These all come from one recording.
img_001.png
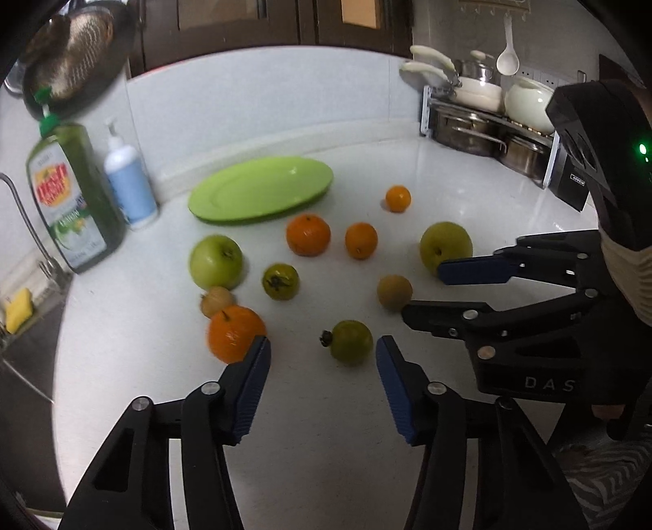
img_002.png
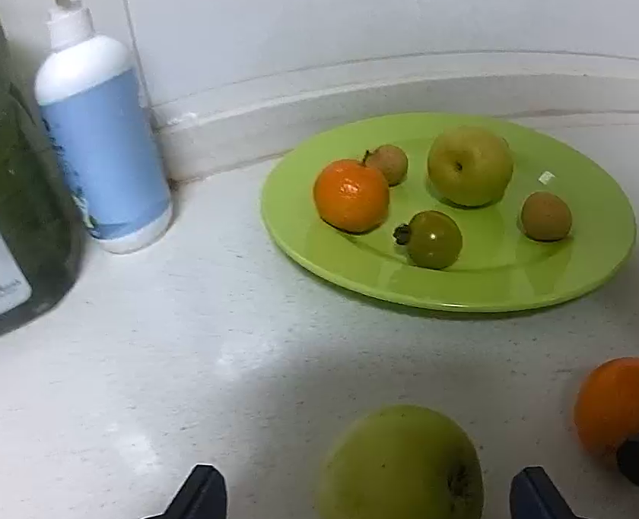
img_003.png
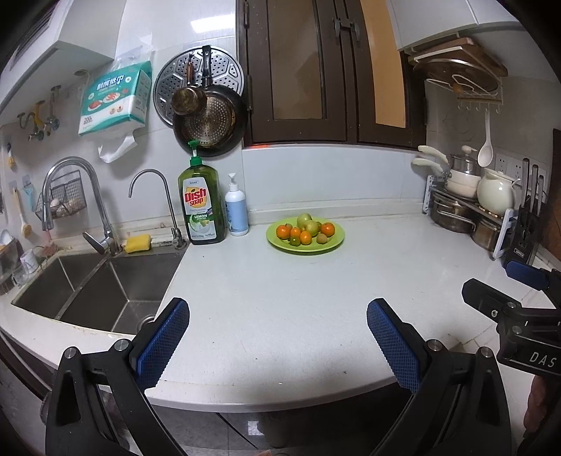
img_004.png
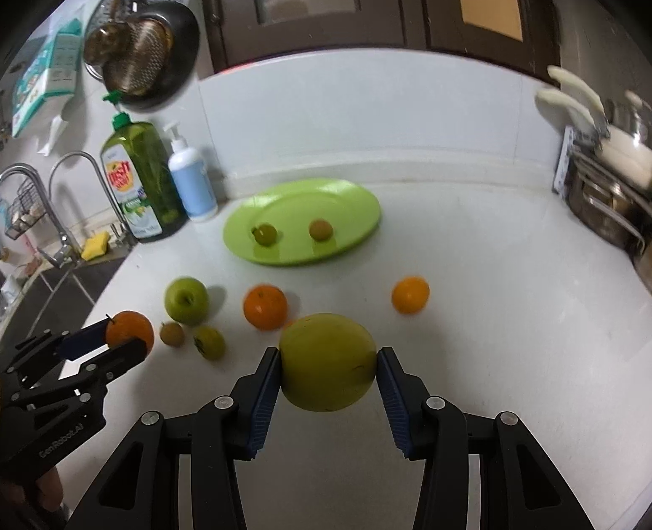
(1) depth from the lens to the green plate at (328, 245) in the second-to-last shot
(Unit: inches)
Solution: 21.0 inches.
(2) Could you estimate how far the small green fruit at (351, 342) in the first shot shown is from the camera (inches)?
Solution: 5.8 inches.
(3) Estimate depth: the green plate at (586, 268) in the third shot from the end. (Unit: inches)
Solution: 7.9 inches.
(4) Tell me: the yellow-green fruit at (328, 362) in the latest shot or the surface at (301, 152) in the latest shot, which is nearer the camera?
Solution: The yellow-green fruit at (328, 362) in the latest shot.
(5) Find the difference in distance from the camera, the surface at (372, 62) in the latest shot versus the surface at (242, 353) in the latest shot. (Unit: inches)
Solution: 4.1 inches.
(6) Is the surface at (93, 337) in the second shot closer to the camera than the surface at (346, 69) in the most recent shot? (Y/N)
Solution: Y.
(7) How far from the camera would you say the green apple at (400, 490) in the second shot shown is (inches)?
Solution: 4.0 inches.
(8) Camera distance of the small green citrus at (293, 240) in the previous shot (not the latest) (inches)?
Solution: 21.8 inches.
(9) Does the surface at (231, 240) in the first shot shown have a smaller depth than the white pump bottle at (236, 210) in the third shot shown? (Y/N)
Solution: Y.
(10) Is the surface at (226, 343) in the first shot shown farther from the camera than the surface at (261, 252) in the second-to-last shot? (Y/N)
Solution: N.
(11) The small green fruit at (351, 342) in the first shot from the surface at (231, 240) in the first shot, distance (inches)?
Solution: 5.3 inches.
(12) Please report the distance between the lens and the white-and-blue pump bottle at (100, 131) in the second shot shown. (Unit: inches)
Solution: 9.1 inches.
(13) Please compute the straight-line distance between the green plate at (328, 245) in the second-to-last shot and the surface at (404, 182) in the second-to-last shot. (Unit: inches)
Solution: 18.5 inches.
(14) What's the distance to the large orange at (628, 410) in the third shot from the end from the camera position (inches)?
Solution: 4.8 inches.
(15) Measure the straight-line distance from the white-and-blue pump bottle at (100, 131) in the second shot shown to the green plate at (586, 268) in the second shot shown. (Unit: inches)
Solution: 10.3 inches.
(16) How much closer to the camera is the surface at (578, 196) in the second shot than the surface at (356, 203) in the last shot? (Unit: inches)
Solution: 4.4 inches.
